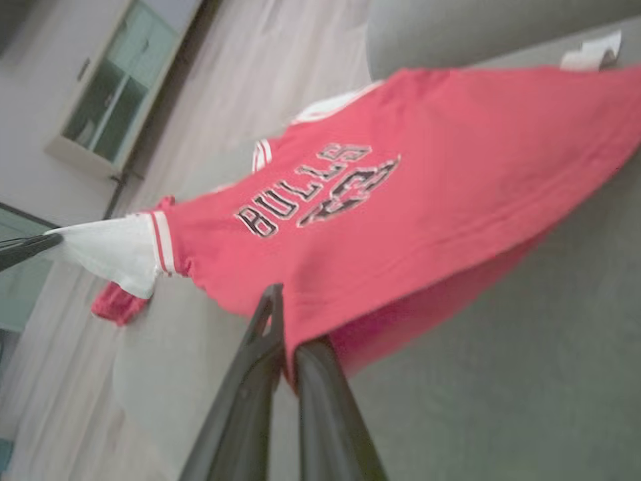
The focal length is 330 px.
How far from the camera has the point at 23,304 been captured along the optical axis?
87.56 inches

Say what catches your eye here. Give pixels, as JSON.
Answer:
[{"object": "glass-fronted cabinet", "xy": [115, 93]}]

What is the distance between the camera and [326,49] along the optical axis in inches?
53.95

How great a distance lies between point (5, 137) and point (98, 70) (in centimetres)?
70.0

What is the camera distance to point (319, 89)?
1278mm

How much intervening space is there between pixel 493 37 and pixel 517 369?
41.5cm

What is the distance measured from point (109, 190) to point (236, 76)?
111.4 cm

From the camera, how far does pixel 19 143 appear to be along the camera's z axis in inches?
66.83

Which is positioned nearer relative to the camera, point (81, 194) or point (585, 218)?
point (585, 218)

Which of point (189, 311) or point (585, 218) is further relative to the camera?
point (189, 311)

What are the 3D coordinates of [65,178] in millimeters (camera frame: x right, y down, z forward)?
(-1573, -390, 1875)

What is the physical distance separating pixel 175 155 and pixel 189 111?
1.117 ft

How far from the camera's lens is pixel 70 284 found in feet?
6.763

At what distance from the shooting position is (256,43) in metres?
1.914

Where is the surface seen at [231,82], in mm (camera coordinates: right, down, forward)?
(-512, -902, 1898)

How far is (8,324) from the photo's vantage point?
84.13 inches

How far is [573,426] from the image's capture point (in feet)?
0.609

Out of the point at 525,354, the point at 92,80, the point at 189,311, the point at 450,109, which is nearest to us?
the point at 525,354
